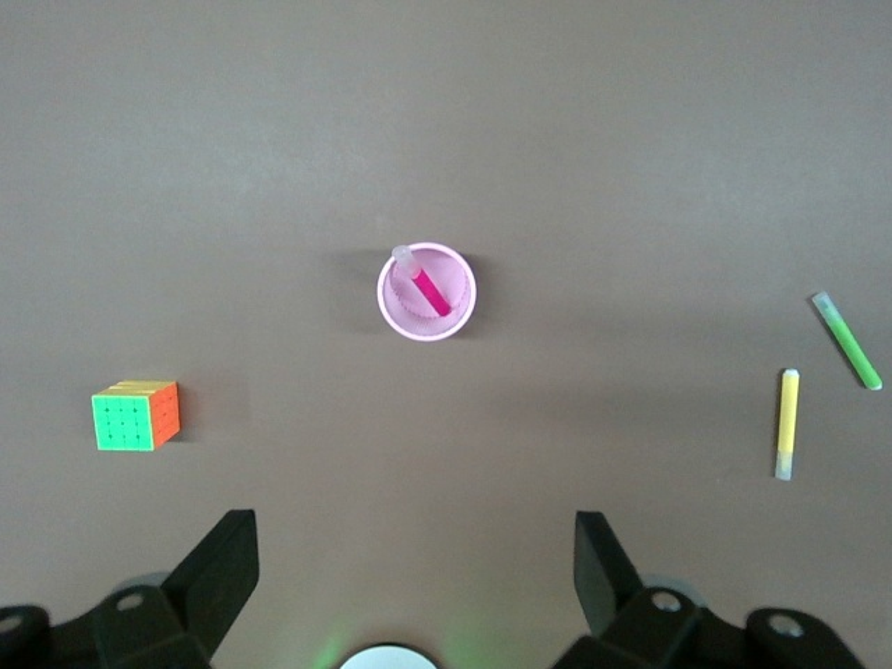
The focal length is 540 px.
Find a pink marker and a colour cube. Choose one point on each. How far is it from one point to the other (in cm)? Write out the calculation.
Pink marker: at (410, 265), depth ≈ 48.5 cm
Colour cube: at (134, 411), depth ≈ 55.1 cm
Gap in the image plane ≈ 32.1 cm
Depth gap = 55.1 - 48.5 = 6.6 cm
Distance = √(gap in the image plane² + depth gap²) = √(32.1² + 6.6²) = 32.8 cm
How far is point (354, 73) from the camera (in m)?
0.543
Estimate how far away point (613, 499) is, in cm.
63.8
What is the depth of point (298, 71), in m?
0.543
